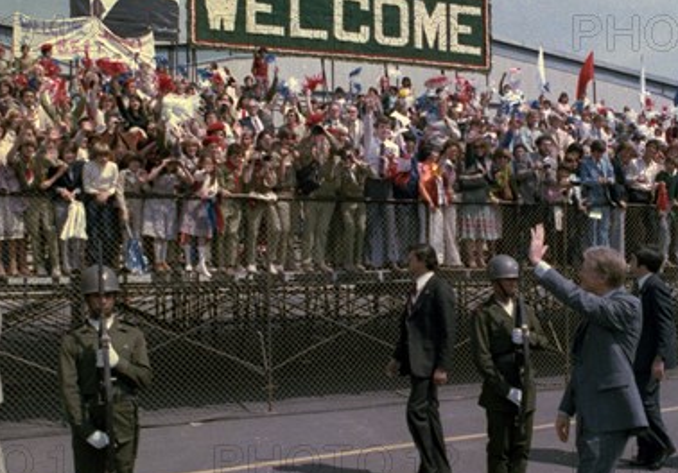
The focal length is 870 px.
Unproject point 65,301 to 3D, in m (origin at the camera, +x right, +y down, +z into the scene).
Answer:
(-3.80, 0.91, 12.40)

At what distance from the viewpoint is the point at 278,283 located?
39.3ft

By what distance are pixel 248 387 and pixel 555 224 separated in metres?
5.28

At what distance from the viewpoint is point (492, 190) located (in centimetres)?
1323

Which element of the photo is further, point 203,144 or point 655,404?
point 203,144

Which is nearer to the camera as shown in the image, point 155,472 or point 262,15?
point 155,472

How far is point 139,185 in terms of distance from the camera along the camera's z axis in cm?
1128

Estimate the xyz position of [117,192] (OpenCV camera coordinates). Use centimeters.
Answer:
(-261, -52, 1050)

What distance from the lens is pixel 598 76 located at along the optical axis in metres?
41.7

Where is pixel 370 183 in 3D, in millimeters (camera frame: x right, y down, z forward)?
(456, -763, 12593)

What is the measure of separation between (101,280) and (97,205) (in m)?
4.86

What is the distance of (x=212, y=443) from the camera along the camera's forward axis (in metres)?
9.71

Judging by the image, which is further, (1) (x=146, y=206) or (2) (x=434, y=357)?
(1) (x=146, y=206)

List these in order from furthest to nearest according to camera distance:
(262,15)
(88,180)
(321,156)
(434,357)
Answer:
1. (262,15)
2. (321,156)
3. (88,180)
4. (434,357)

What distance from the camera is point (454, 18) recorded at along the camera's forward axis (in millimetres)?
18153

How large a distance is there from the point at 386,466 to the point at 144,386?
3465mm

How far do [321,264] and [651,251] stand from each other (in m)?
4.86

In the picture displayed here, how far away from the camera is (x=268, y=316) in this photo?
11.0m

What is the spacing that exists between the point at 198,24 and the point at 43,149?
5902 millimetres

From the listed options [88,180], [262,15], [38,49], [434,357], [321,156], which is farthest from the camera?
[38,49]

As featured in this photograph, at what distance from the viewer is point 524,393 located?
674 centimetres

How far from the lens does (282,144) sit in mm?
12544

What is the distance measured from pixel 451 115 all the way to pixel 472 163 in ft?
16.1
